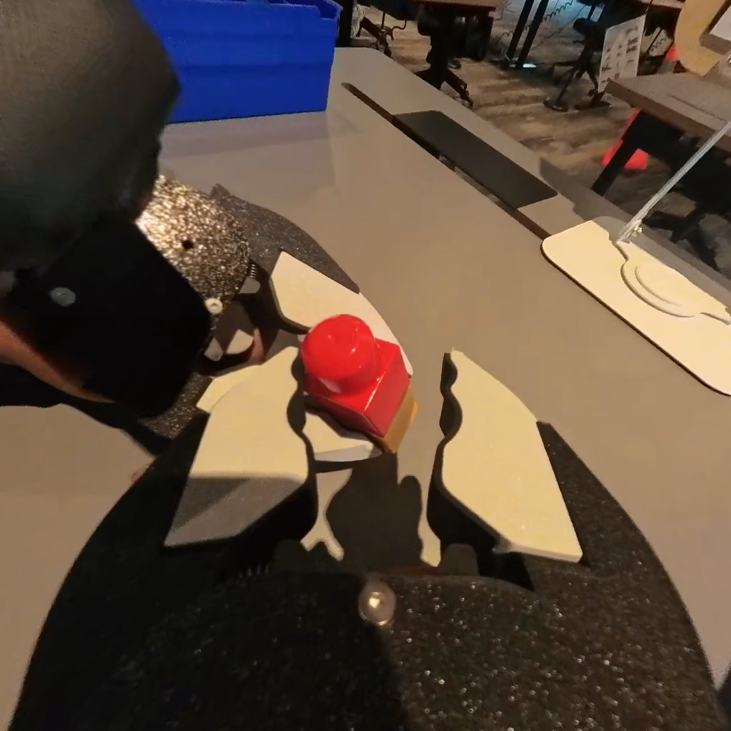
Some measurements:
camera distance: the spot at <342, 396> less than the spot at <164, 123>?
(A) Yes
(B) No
(B)
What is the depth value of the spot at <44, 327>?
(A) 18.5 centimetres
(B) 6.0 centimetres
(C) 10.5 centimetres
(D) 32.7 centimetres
(C)
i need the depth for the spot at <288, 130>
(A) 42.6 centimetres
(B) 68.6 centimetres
(A)
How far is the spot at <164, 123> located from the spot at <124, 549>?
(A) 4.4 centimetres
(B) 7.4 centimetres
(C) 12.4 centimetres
(B)
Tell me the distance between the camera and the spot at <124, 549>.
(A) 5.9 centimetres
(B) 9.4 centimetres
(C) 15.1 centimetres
(A)
